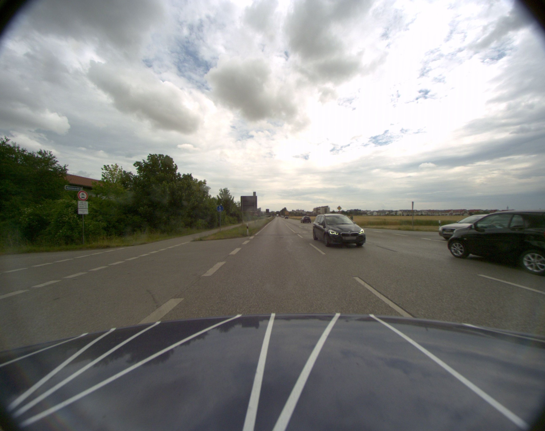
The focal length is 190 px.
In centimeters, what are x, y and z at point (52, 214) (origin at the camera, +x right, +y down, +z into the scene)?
(-1267, -16, 1094)

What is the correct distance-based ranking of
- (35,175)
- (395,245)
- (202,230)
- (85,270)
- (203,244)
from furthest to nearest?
(202,230) → (35,175) → (203,244) → (395,245) → (85,270)

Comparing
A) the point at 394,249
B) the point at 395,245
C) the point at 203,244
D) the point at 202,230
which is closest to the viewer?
the point at 394,249

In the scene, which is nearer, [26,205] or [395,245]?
[395,245]

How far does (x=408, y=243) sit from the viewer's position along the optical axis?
10.4 meters

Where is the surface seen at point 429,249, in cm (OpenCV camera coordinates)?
(693, 143, 849)

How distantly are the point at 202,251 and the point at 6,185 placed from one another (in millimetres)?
14169

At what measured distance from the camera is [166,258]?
8.17 m

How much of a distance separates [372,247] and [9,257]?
57.1 feet

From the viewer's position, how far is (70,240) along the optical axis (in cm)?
1106

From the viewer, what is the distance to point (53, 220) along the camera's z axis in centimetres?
1143

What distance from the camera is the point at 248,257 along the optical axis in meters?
7.86

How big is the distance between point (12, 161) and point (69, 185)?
12.9 feet

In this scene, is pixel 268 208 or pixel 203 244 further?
pixel 268 208

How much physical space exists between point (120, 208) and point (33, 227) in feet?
23.9

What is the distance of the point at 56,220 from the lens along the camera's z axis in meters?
10.6

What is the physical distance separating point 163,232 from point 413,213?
24.7 metres

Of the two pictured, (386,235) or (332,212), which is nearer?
(386,235)

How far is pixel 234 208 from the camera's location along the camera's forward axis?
46313 mm

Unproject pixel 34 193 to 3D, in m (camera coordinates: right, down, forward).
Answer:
(-18.32, -1.84, 14.67)

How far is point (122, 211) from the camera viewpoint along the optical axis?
698 inches

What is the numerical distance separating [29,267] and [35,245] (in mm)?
6679

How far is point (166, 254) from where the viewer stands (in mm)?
9065
